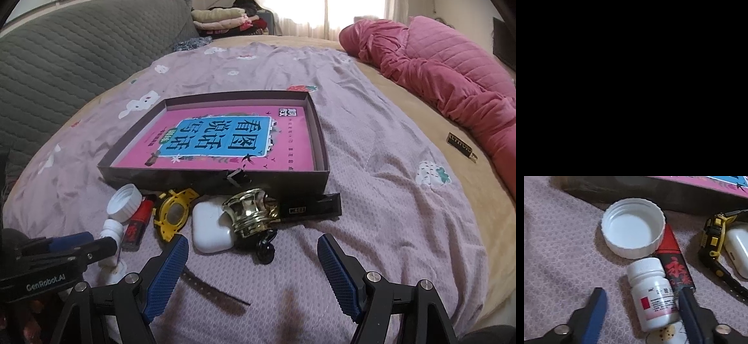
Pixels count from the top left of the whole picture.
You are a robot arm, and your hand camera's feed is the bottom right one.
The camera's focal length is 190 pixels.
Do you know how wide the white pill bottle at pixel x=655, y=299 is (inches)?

1.0 inches

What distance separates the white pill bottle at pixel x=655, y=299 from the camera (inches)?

4.5 inches

